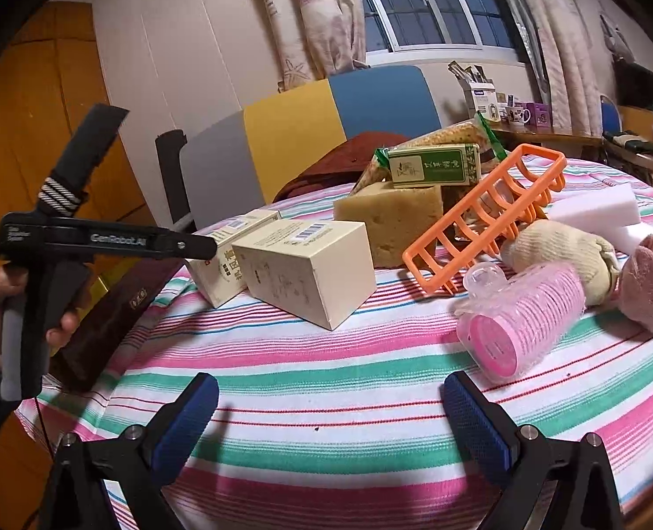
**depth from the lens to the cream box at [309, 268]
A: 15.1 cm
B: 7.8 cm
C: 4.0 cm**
A

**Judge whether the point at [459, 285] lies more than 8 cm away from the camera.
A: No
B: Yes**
B

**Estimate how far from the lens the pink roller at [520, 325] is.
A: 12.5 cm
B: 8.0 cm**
B

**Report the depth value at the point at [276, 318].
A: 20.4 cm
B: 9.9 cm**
A

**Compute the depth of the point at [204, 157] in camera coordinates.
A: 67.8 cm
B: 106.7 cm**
B

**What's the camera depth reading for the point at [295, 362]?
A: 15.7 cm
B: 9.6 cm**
A

